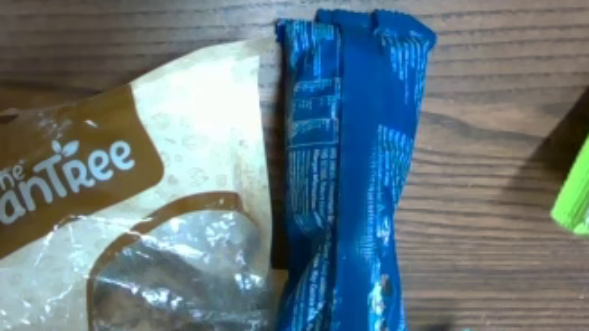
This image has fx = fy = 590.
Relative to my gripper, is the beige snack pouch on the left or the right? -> left
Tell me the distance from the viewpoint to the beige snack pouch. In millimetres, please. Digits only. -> 186
